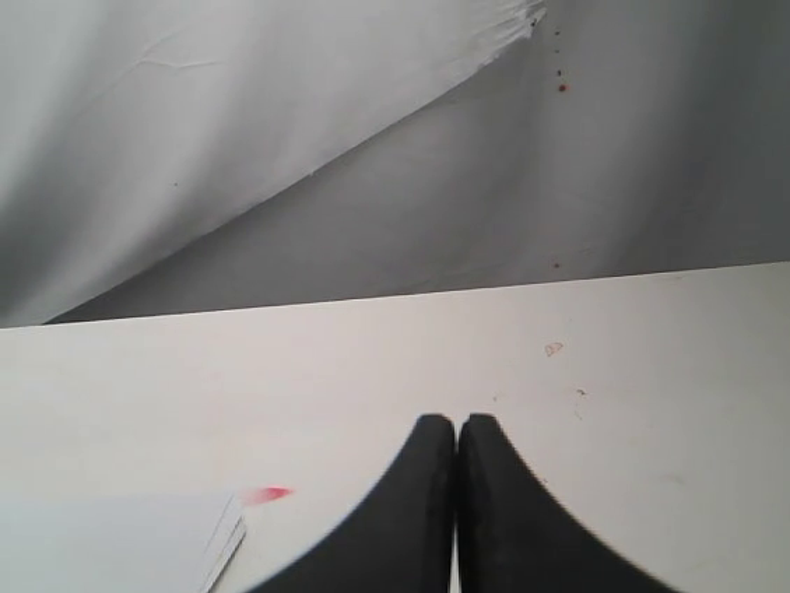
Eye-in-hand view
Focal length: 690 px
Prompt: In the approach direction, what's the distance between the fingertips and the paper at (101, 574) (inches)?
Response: 8.7 in

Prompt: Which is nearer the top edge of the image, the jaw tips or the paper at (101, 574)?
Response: the jaw tips

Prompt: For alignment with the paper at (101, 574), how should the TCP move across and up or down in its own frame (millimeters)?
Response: left: 196 mm, down: 207 mm

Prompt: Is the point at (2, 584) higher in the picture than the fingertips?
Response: no

